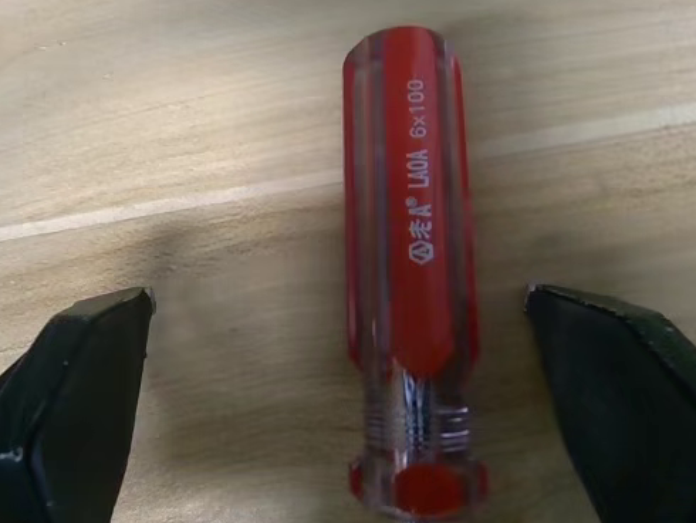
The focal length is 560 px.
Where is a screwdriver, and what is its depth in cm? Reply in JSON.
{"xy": [416, 475], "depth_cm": 8.4}
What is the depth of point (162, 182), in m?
0.120
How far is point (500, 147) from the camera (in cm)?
11.3
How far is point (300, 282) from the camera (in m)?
0.111
